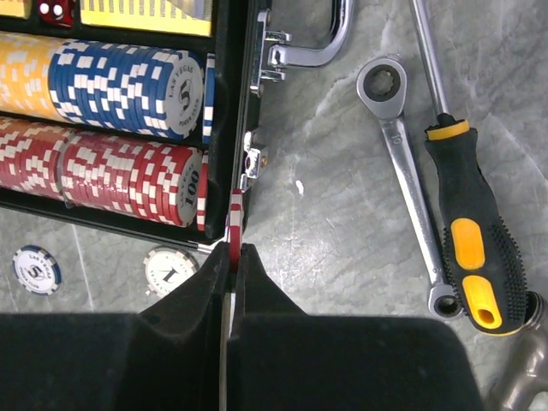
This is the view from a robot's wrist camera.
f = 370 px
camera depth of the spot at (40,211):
201 mm
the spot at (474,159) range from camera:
165 mm
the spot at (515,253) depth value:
169 mm
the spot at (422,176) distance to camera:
188 mm
